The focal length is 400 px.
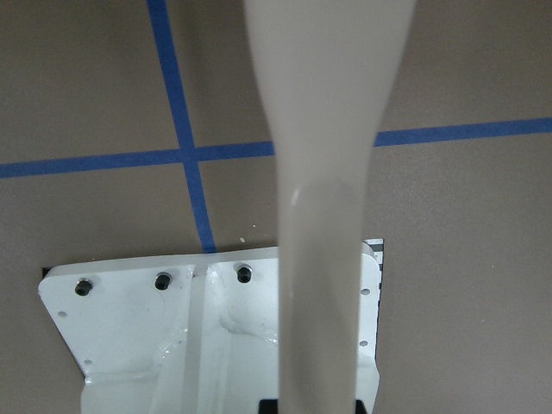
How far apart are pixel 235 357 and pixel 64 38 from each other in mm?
242

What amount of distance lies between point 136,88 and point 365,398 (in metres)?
0.292

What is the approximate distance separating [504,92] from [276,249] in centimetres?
18.0

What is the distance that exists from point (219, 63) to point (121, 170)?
0.098 m

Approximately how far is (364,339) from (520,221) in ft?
0.496

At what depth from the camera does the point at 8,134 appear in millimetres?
250

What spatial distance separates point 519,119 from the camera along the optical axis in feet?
0.817

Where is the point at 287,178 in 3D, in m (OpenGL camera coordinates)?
(0.003, 0.007, -0.107)

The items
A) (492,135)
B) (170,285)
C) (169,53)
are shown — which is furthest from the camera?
(170,285)

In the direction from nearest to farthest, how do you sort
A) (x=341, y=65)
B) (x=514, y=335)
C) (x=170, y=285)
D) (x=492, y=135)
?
(x=341, y=65) < (x=492, y=135) < (x=170, y=285) < (x=514, y=335)

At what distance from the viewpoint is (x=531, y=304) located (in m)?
0.334

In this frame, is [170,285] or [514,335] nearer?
[170,285]

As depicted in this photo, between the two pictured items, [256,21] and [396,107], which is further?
[396,107]

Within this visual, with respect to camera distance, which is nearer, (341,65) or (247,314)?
(341,65)

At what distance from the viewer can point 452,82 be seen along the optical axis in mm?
237

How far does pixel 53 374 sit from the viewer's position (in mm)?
374

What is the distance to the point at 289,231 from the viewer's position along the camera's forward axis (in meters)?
0.109

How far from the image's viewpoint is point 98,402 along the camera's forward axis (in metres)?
0.343

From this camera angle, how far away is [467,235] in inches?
11.63

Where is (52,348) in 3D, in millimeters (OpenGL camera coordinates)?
(-201, -128, -355)

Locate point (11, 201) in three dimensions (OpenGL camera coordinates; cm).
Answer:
(-18.4, 0.3, -27.6)

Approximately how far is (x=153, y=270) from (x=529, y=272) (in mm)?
292

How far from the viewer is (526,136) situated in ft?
0.837
